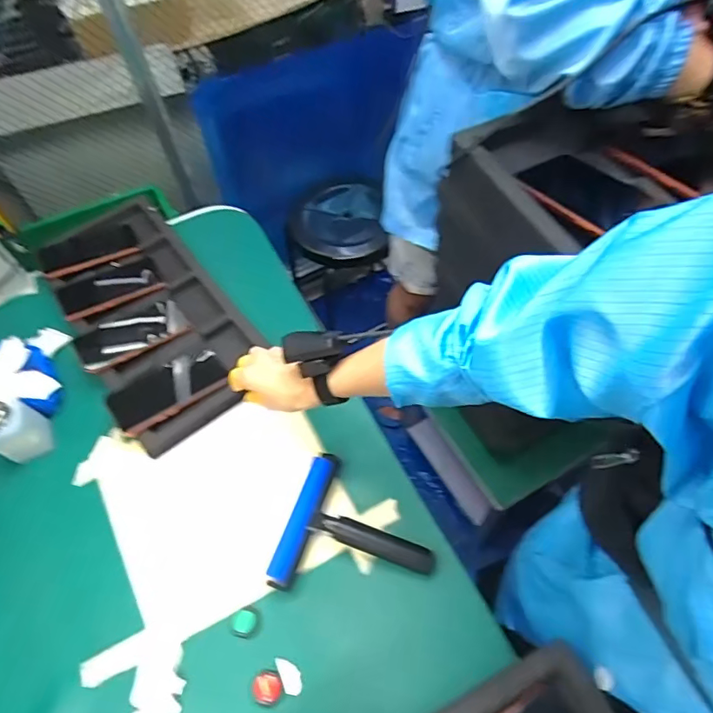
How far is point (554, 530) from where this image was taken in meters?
0.58

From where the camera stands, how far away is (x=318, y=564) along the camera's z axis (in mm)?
588

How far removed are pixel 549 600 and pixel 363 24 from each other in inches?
47.25

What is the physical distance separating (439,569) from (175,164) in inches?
38.32

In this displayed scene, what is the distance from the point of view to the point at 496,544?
1.26 meters

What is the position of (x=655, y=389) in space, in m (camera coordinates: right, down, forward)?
(0.126, 0.014, 0.209)

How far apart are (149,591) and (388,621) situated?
0.28m

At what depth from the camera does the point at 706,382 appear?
213 millimetres

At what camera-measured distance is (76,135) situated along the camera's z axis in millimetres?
979

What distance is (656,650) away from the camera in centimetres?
38.7

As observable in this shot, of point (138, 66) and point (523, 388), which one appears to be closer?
point (523, 388)

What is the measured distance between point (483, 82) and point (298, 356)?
17.11 inches

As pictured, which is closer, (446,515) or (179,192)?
(179,192)

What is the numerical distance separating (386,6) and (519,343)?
1103 millimetres

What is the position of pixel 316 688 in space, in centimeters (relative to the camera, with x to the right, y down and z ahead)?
(-4.3, 35.3, 52.8)

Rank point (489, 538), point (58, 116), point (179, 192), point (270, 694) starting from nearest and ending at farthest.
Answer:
point (270, 694)
point (58, 116)
point (179, 192)
point (489, 538)

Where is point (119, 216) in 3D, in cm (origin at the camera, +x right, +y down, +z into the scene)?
(-41.2, -24.3, 86.4)

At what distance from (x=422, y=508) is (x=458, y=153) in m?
0.42

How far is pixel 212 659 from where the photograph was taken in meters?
0.54

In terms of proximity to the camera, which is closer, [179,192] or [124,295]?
[124,295]

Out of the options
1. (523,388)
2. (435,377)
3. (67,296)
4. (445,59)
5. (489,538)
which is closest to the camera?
(523,388)

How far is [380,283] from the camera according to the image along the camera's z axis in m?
1.61

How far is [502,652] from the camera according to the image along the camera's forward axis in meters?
0.53
